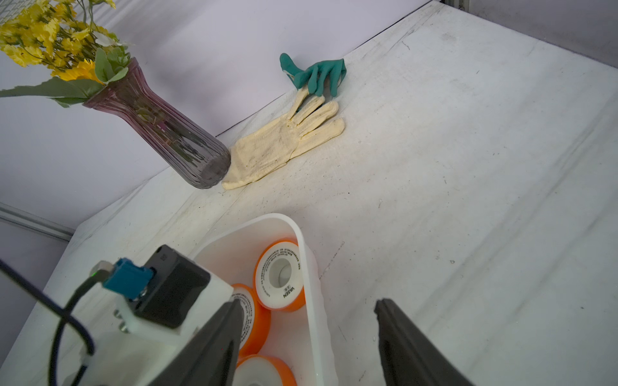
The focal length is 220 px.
1. Would the teal glove seen at <314, 75> need a longer hook than the orange spool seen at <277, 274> to pull it in to the camera? Answer in JSON.
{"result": "yes"}
2. Which is nearer to bumping into the bottom border of the picture: the orange spool or the cream glove seen at <262, 151>? Answer in JSON.
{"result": "the orange spool"}
3. At a constant speed, which of the teal glove seen at <314, 75> or the orange spool would the camera reach later if heading straight for it? Answer in JSON.
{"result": "the teal glove"}
4. If a plan requires the cream glove seen at <262, 151> to be left of the gripper in the camera view, is that requirement met? Answer in JSON.
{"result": "yes"}
